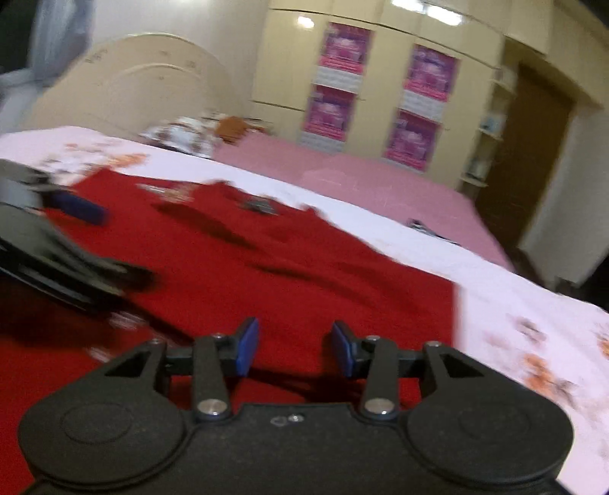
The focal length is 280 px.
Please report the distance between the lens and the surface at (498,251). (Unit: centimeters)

108.0 cm

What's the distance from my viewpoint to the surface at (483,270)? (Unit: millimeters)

354 mm

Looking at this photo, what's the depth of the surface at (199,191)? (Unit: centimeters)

32.1 cm

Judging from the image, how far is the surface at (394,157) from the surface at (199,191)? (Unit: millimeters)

2331 mm

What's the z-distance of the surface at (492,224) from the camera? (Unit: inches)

102.9 in

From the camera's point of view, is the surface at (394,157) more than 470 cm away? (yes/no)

no

